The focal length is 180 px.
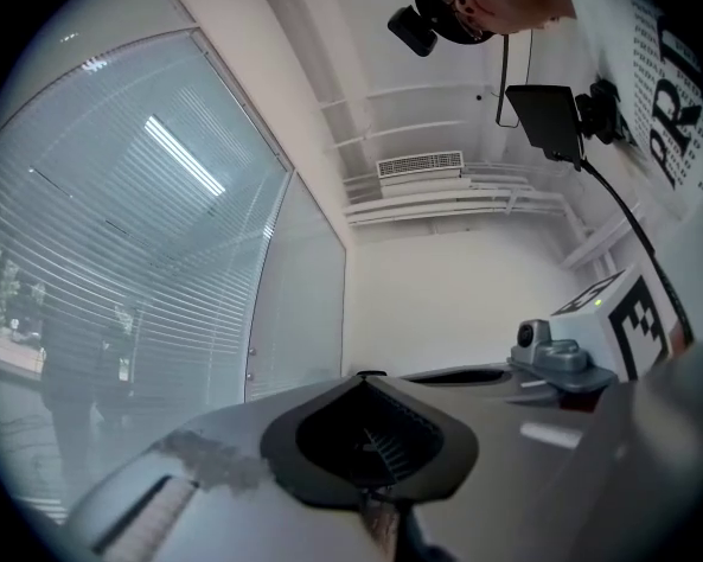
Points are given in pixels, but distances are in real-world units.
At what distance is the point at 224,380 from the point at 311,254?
1023 millimetres

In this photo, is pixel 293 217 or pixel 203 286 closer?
pixel 203 286

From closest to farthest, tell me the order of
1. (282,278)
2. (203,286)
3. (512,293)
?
(203,286) → (282,278) → (512,293)

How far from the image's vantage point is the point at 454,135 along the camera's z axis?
1668 mm

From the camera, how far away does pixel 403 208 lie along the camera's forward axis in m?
2.103

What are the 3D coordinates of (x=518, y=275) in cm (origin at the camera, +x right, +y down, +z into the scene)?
(210.7, -6.7, 176.4)

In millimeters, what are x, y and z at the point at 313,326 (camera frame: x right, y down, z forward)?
(-281, 338, 1285)

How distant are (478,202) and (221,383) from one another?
2.853 metres

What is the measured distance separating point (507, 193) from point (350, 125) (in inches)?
83.61

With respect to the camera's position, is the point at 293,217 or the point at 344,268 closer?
the point at 293,217

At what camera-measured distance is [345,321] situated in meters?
1.916

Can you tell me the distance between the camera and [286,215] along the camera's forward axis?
42.80 inches

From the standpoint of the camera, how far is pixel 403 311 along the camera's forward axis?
2021 millimetres

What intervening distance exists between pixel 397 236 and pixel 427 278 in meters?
0.752

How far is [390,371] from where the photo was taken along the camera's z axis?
1786mm

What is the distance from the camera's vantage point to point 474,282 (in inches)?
75.09

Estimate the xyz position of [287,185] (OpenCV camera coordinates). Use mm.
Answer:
(-439, -653, 1103)

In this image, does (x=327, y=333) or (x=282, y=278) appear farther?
(x=327, y=333)

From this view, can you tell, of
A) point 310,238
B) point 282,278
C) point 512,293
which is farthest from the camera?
point 512,293

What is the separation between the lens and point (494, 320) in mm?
1669

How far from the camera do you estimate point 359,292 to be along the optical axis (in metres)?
2.270

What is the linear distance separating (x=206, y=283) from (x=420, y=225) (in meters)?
2.558

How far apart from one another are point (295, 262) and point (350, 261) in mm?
1175
